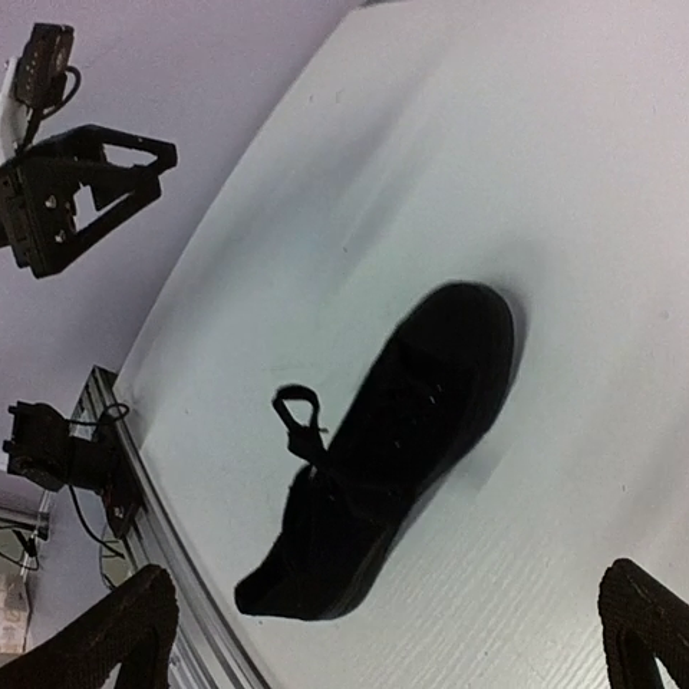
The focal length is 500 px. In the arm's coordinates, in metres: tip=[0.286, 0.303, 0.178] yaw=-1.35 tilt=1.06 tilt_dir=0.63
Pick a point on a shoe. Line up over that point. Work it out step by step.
Shoe: pixel (432, 394)
Where the gripper would land: (594, 570)
Error right in the image ~ -0.068 m
Error up in the image ~ 0.102 m
Image right, in the arm's axes = (cos(yaw), sin(yaw)) = (cos(-1.35), sin(-1.35)) = (0.219, -0.976)
Image up, in the arm's axes = (-sin(yaw), cos(yaw)) = (0.976, 0.219)
Move = error right * image right + error up * image up = -0.068 * (0.219, -0.976) + 0.102 * (0.976, 0.219) = (0.085, 0.089) m
New position = tip + move = (0.286, 0.303) + (0.085, 0.089) = (0.371, 0.392) m
Length of the move = sqrt(0.085**2 + 0.089**2) = 0.123 m
Lined up to begin with (within 0.02 m)? 0.123 >= 0.02, so no
